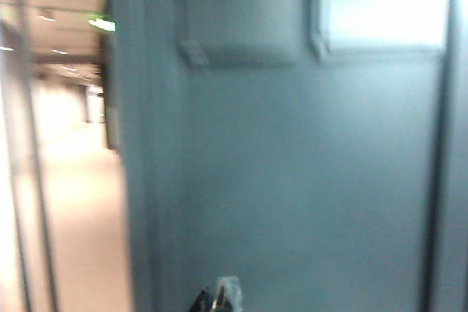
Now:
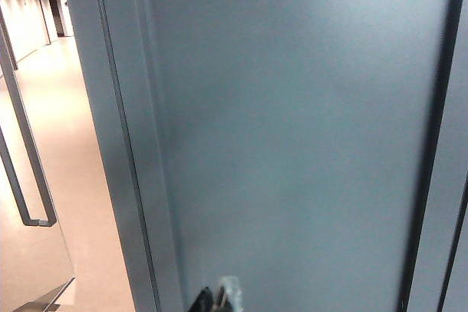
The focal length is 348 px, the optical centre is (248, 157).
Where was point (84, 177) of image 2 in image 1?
[90, 265]
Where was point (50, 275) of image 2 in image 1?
out of view
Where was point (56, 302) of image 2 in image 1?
out of view
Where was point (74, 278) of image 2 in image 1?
out of view
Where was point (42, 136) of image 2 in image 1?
[54, 220]
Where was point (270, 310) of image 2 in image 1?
out of view
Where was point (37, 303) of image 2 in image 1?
out of view
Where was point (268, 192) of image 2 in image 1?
out of view
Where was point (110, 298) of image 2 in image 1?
out of view
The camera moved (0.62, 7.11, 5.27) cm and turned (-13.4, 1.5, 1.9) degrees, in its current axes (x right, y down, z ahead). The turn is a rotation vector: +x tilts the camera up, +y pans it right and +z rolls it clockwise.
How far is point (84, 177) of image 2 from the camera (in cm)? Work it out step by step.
Match in image 1: (90, 265)
Lens distortion: small
With the camera's turn undone = (90, 265) rotated by (13.4, -1.5, -1.9) degrees = (88, 186)
Parallax in y = 186 − 177 = 9 px, too small to triangulate
Depth ≈ 265.4 cm
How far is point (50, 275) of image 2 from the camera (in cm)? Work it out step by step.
Match in image 1: out of view, so can't triangulate
Depth ≈ 173.3 cm
